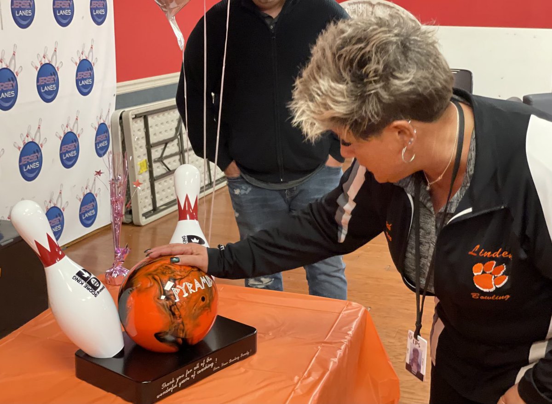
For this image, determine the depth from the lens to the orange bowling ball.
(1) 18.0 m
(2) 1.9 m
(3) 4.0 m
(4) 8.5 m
2
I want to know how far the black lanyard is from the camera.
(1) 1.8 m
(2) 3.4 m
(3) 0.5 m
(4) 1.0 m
1
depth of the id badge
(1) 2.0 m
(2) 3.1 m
1
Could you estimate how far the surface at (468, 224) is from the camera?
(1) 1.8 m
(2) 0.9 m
1
